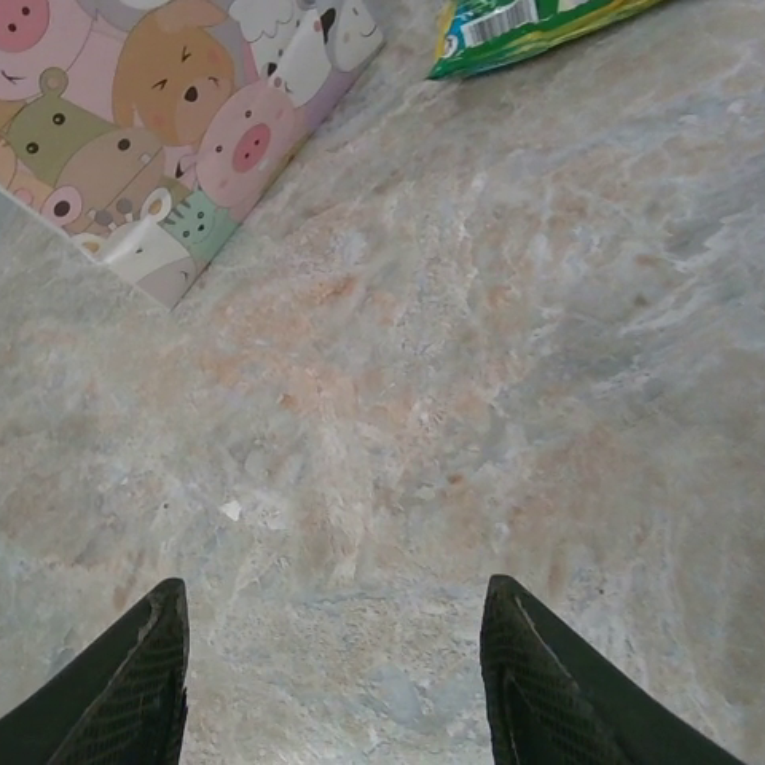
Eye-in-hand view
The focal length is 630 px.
Prompt: For a straight-on approach to the green snack packet near (x=485, y=35), what lateral and vertical repositioning does the gripper need first? [cm]
Response: 7.2 cm right / 9.3 cm up

Prompt: What advance is still needed to bring the fingertips level with the green snack packet near (x=485, y=35)? [cm]
Response: about 26.8 cm

